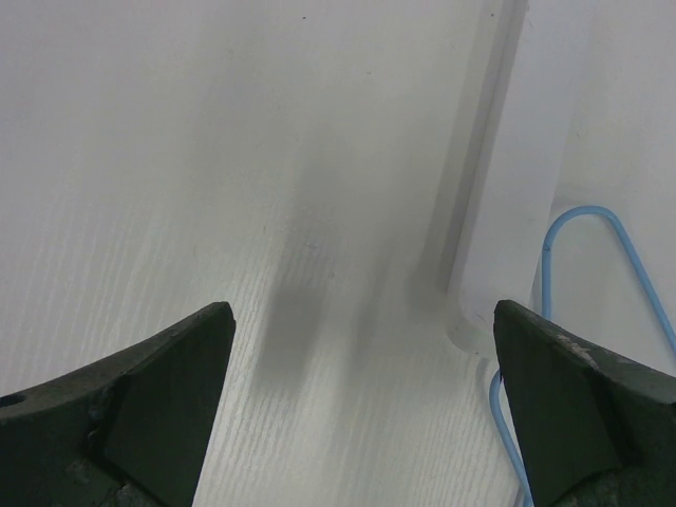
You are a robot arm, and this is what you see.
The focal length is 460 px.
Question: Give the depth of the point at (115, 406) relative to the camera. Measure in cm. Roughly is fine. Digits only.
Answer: 8

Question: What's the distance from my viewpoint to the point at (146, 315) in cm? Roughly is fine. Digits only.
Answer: 20

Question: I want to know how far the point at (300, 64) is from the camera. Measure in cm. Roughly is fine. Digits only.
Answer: 20

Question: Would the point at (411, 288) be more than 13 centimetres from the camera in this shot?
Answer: Yes.

